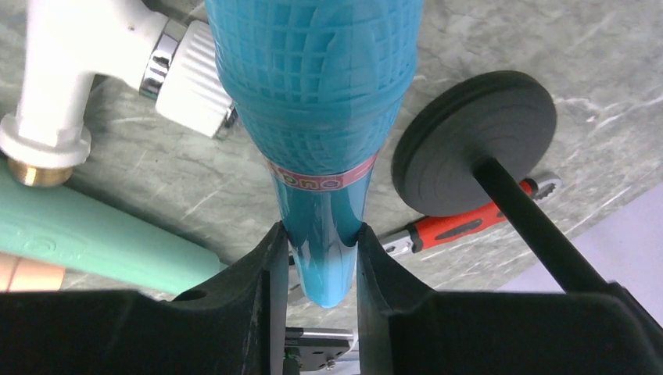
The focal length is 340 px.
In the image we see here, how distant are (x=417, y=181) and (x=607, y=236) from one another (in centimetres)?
34.3

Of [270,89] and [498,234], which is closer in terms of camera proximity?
[270,89]

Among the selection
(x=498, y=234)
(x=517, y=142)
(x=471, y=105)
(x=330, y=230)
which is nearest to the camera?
(x=330, y=230)

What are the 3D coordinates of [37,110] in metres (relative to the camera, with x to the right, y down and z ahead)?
(-0.105, -0.026, 0.117)

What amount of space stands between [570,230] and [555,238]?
0.256 m

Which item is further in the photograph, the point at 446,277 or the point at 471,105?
the point at 446,277

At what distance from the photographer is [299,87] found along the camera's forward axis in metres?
0.065

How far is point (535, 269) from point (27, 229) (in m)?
0.495

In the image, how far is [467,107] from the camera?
0.181 metres

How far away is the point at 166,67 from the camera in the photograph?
0.358 ft

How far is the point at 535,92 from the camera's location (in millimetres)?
190

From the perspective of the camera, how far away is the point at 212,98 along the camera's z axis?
0.115m

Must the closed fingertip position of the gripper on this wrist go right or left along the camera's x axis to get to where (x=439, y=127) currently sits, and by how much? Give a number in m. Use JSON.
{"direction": "right", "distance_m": 0.061}

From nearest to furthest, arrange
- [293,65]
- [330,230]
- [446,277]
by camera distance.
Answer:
[293,65]
[330,230]
[446,277]

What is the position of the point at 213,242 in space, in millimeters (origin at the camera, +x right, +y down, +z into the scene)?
(-82, 37, 224)

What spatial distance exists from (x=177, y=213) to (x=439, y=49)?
0.556ft

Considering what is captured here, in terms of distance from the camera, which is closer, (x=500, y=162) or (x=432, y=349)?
(x=432, y=349)

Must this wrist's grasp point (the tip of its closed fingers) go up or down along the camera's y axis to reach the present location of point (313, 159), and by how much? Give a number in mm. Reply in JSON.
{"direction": "up", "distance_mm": 25}

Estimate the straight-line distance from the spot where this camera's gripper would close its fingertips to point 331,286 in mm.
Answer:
30

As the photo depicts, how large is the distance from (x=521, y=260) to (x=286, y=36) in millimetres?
424

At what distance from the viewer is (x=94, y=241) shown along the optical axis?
6.16 inches

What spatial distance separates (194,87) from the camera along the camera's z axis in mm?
112

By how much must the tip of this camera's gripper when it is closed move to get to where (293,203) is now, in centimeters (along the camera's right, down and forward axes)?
(-0.8, -1.3, -4.2)

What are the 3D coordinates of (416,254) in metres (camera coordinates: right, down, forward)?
(0.073, 0.063, 0.314)

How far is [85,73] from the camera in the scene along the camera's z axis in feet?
0.370

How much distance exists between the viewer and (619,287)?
15.1cm

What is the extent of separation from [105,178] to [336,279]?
0.408 feet
